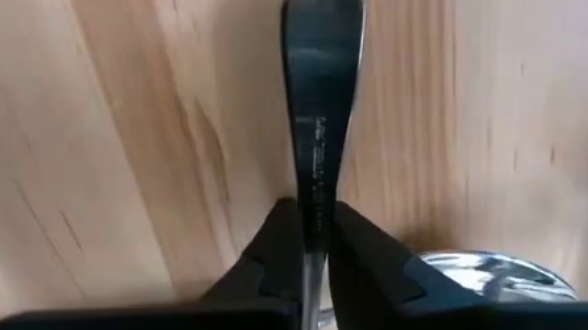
| the dark spoon handle at (317, 104) to the shiny silver bowl at (486, 272) straight line (mm) | 75 |
| measured distance the point at (269, 61) to the point at (526, 72) (mm) | 63 |
| the point at (269, 61) camera distance (mm) | 95 |
| greater camera distance (the dark spoon handle at (317, 104), the point at (470, 263)) | point at (470, 263) |
| dist the point at (161, 258) to the point at (259, 75) (mm) | 58 |
| the shiny silver bowl at (486, 272) distance to camera (mm) | 123 |
| the point at (259, 75) camera distance (mm) | 97 |
| spatial distance the point at (487, 151) to the point at (280, 103) (mm) | 57 |
